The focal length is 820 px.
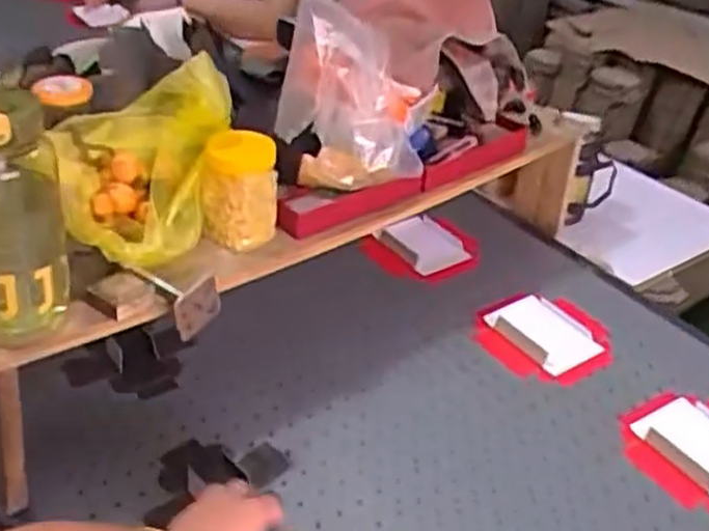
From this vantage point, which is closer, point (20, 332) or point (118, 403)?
point (20, 332)

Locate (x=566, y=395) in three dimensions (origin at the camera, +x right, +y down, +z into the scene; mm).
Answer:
(253, 156, 983)

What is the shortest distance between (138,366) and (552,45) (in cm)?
211.2

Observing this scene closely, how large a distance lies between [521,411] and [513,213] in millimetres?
476

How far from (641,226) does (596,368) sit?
0.414 metres

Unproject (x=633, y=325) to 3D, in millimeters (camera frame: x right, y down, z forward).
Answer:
(361, 77, 1064)

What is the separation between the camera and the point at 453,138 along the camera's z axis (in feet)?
3.524

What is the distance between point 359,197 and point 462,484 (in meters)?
0.353

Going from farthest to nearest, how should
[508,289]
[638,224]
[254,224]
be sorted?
[638,224] → [508,289] → [254,224]

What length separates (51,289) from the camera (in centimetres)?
71.4

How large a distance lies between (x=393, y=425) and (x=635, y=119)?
2.059 m

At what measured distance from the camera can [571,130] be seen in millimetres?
1152

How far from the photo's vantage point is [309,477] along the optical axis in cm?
84.8

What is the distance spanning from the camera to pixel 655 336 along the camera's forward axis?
103.9 cm

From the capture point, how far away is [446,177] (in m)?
1.039

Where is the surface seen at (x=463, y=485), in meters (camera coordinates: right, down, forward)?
(0.113, 0.230, 0.853)

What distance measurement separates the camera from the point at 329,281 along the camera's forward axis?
1.108 meters

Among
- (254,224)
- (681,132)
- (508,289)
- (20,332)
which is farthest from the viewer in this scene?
(681,132)

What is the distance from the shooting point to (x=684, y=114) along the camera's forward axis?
2.646m

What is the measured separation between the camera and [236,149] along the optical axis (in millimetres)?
841

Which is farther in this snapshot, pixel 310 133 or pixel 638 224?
pixel 638 224

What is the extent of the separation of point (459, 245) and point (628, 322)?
0.282m

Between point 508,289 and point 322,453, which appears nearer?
point 322,453
